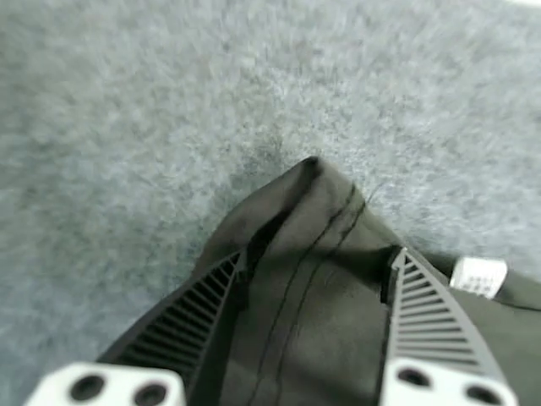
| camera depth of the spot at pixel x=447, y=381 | 0.073 meters |
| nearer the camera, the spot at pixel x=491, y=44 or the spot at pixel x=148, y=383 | the spot at pixel x=148, y=383 |
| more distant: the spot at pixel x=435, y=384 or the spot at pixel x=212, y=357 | the spot at pixel x=212, y=357 |
